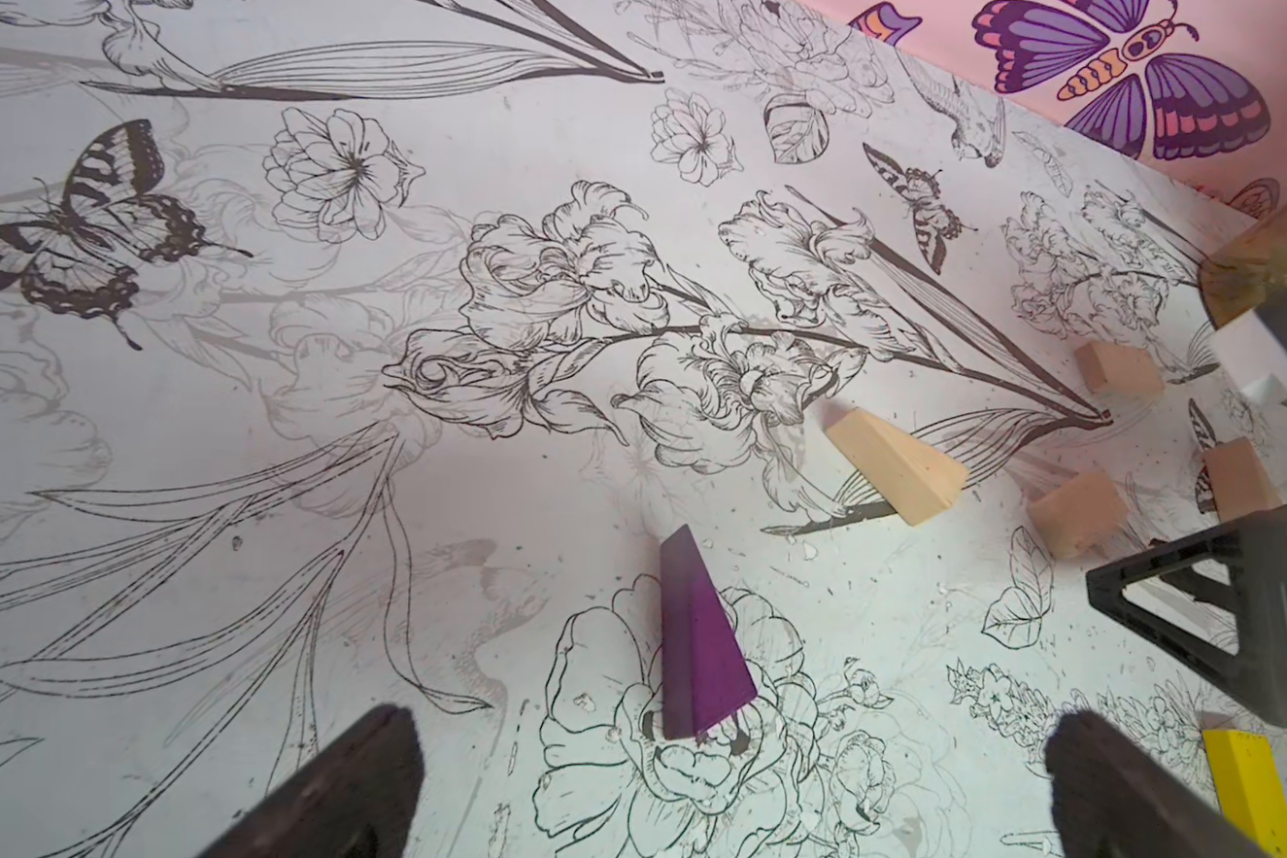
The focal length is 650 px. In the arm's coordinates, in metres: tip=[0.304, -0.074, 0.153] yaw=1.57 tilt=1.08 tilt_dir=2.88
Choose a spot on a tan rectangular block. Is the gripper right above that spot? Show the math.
Tan rectangular block: at (901, 466)
Spot straight below the gripper: (544, 781)
Offset right in the image ≈ 0.136 m
Offset up in the image ≈ 0.115 m
Image right, in the arm's axes = (cos(yaw), sin(yaw)) = (cos(1.57), sin(1.57)) = (0.001, 1.000)
Image up, in the arm's axes = (-sin(yaw), cos(yaw)) = (-1.000, 0.001)
Move = offset right × image right + offset up × image up = 0.136 × (0.001, 1.000) + 0.115 × (-1.000, 0.001) = (-0.115, 0.136) m
Target = tip + move = (0.304, -0.074) + (-0.115, 0.136) = (0.189, 0.062) m
Length of the move = √((-0.115)² + 0.136²) = 0.178 m
Lined up (within 0.02 m)? 0.178 ≥ 0.02, so no
